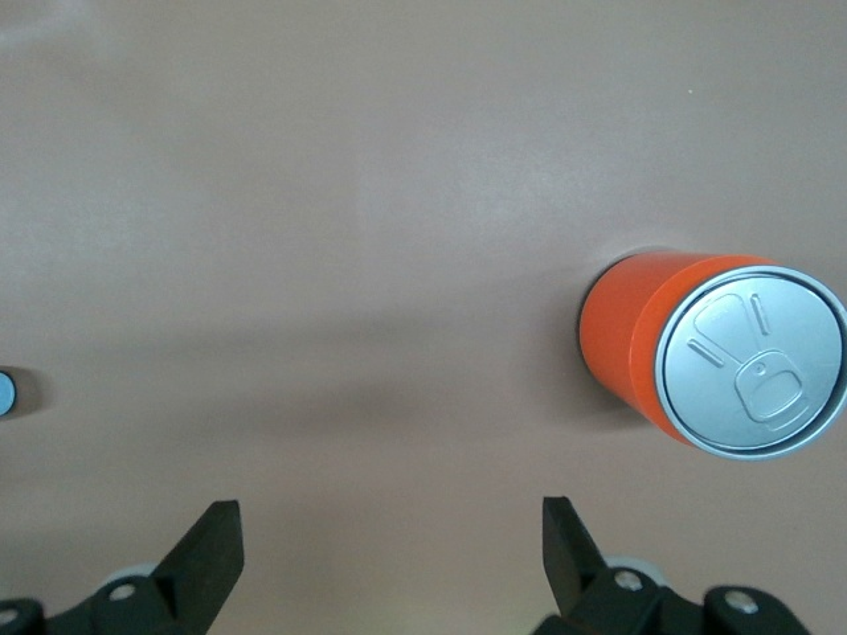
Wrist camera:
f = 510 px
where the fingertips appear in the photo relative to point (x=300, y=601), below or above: Above
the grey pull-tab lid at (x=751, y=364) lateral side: Right
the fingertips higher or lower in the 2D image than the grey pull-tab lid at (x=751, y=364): Lower
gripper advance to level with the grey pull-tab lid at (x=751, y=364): 25 cm
